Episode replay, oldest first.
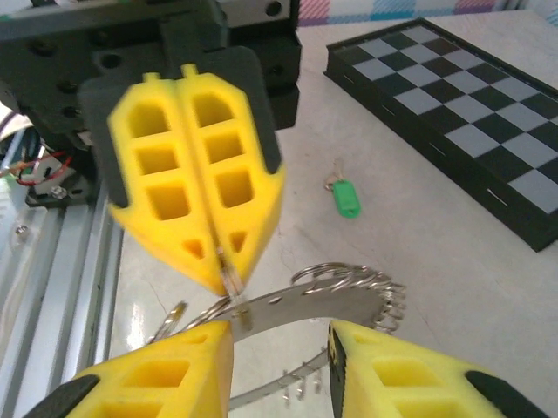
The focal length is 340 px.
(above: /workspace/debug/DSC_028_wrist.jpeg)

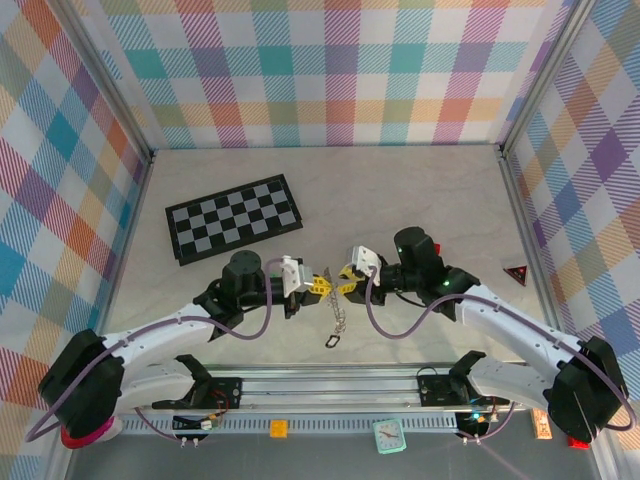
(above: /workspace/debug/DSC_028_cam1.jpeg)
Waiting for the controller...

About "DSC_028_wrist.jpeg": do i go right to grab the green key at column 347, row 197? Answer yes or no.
yes

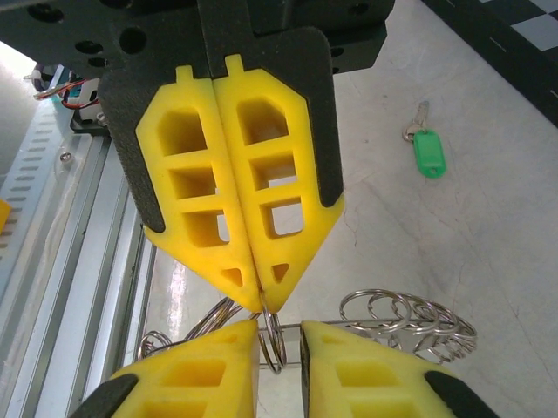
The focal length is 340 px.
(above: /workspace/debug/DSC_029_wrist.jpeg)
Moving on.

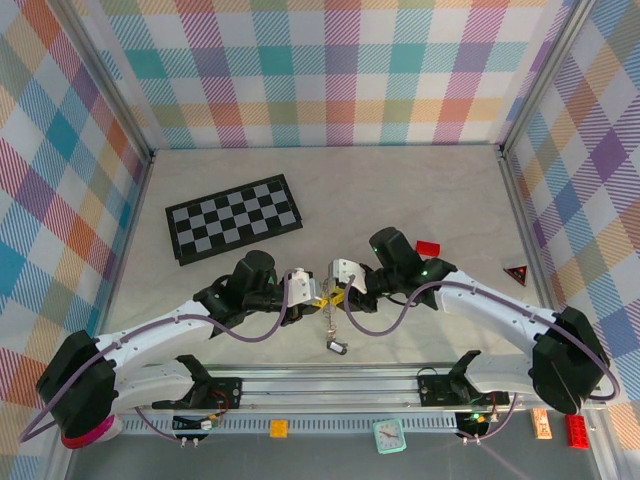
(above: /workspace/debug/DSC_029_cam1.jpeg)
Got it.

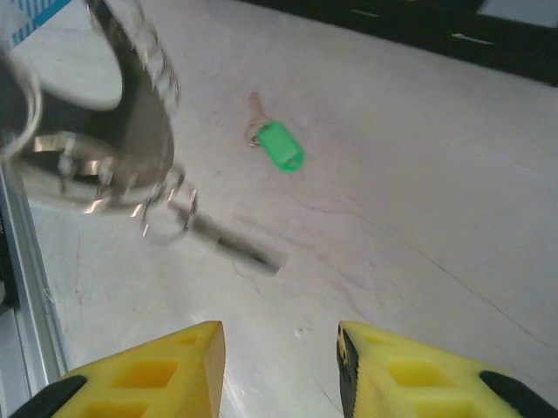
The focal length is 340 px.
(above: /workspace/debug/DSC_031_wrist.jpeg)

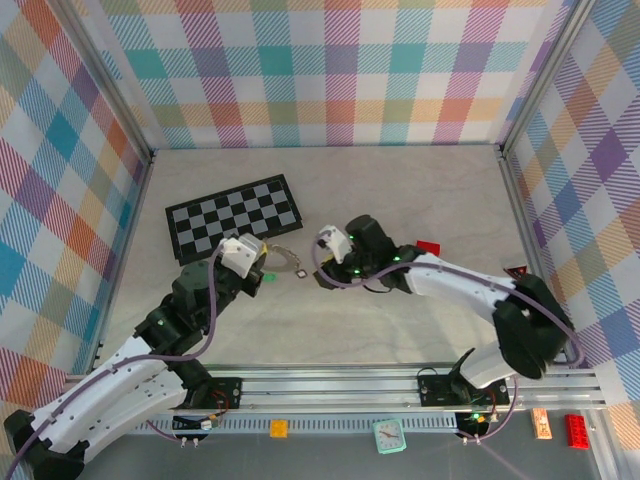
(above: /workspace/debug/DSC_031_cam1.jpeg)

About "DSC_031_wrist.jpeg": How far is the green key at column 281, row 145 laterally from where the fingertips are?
0.2 centimeters to the right

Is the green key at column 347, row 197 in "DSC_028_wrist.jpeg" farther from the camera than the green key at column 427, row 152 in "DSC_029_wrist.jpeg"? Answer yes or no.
yes

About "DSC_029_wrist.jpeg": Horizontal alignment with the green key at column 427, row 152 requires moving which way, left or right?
right

